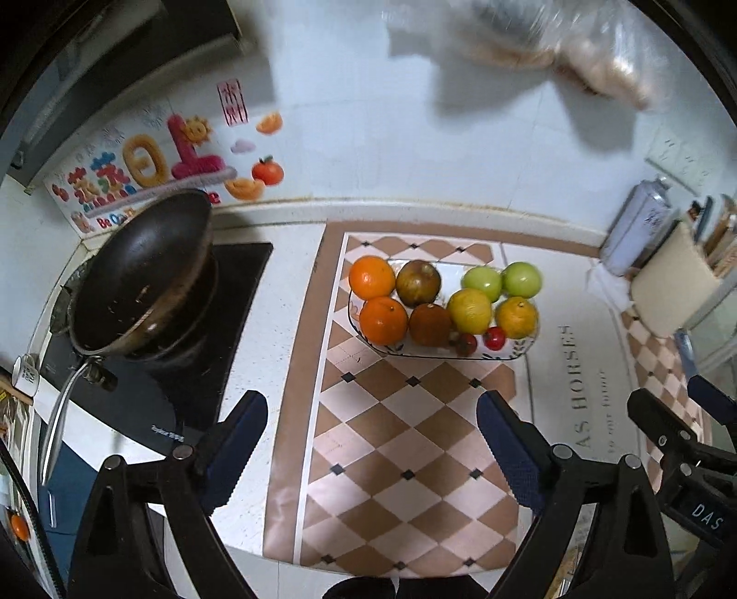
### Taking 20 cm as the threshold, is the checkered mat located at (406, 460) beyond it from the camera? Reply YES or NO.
YES

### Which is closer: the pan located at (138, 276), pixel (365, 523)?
Pixel (365, 523)

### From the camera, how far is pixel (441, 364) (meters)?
0.366 m

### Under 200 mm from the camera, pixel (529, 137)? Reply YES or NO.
NO

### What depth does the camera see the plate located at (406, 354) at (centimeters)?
36.1 cm

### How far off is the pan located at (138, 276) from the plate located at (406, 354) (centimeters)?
48.9 cm

